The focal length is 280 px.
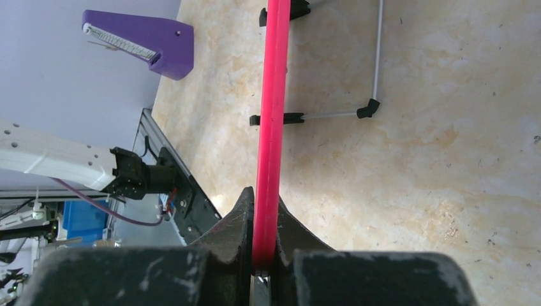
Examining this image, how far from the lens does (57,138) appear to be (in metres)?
0.43

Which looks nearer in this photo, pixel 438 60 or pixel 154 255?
pixel 154 255

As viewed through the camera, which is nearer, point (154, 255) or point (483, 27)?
point (154, 255)

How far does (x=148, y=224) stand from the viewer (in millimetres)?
693

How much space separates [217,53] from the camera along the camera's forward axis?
1.732 feet

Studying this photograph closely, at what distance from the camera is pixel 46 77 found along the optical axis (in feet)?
2.11

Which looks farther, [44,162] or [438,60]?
[44,162]

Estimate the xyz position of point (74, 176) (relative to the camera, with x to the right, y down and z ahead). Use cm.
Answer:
(-32.9, 3.7, 45.8)

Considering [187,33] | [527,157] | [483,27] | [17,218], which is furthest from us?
[17,218]

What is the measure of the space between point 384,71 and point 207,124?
1.164 feet

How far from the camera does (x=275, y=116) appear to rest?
0.07 m

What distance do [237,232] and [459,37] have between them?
262 mm

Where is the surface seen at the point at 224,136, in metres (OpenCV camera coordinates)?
(-0.081, -0.033, 0.491)

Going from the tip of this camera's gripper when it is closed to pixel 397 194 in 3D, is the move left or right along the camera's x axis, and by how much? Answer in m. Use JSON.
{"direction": "right", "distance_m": 0.127}

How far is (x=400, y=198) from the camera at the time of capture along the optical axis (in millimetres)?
264

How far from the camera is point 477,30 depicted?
0.23 meters

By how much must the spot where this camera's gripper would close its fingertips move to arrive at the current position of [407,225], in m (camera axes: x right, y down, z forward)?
(0.133, 0.046, 0.108)

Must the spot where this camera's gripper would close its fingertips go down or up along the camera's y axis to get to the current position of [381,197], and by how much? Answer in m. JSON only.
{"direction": "down", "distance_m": 0.022}

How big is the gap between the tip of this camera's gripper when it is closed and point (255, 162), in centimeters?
27.7

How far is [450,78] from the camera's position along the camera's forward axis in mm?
238

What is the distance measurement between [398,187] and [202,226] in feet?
1.21

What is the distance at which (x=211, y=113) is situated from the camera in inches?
20.87

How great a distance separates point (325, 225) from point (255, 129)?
183 mm

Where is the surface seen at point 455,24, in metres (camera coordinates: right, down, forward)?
(0.162, -0.114, 0.238)

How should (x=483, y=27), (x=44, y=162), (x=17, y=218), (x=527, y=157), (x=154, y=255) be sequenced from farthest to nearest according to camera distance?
(x=17, y=218), (x=44, y=162), (x=483, y=27), (x=527, y=157), (x=154, y=255)

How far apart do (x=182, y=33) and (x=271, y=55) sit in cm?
59.8

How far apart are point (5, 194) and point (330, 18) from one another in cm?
87.5
